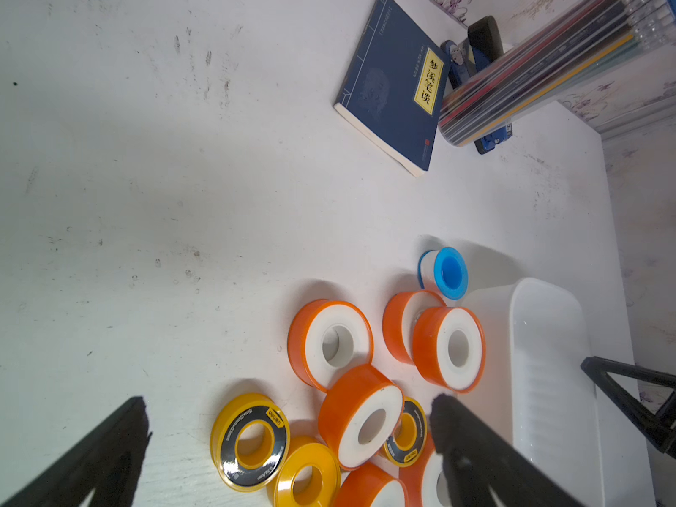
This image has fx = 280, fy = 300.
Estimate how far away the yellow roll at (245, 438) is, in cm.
19.8
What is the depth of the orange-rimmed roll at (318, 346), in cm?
23.5
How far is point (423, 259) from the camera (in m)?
0.32
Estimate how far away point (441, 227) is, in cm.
34.7
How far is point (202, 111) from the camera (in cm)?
23.5
